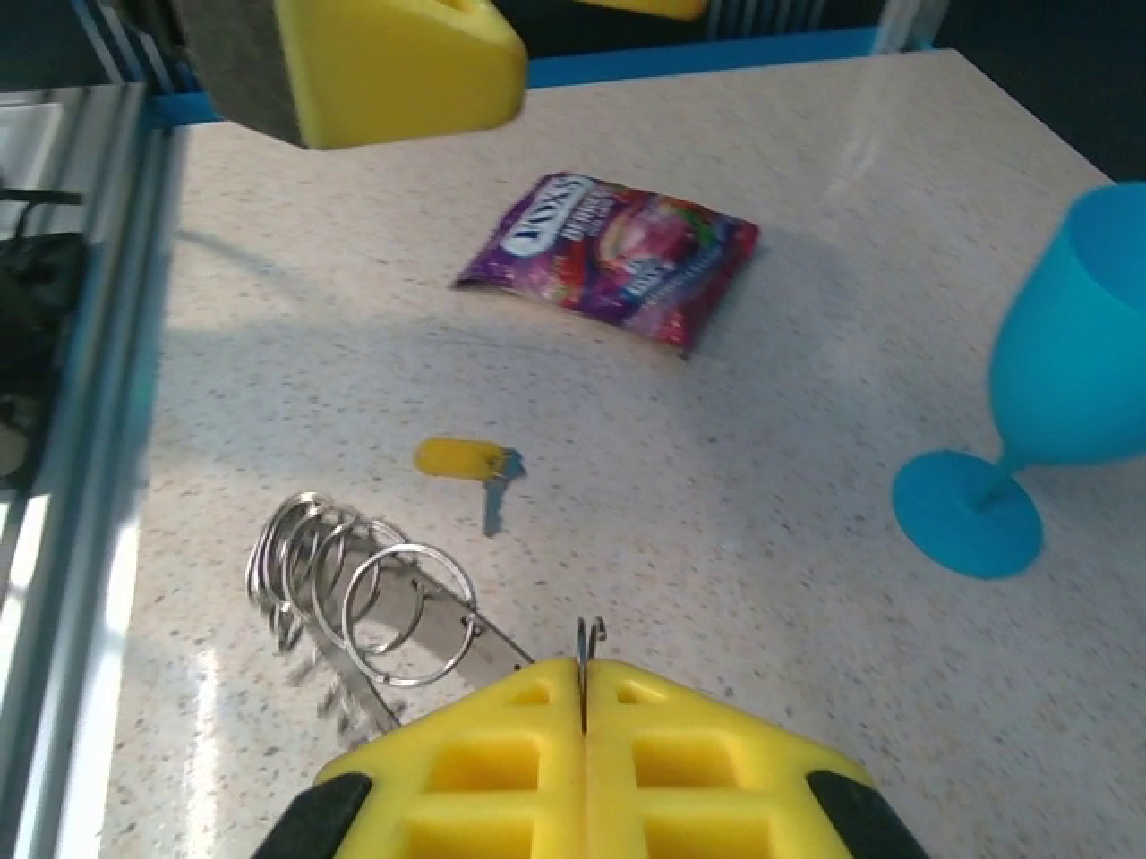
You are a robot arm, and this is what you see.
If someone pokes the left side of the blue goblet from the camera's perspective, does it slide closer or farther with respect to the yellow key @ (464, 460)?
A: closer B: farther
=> B
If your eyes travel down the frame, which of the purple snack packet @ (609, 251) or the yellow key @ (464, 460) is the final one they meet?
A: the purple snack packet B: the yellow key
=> B
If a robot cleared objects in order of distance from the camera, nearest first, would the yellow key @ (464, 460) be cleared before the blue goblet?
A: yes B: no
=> B
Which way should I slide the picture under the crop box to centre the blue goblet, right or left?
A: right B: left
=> B
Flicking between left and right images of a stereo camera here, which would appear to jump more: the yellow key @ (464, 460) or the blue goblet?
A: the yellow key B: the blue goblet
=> B
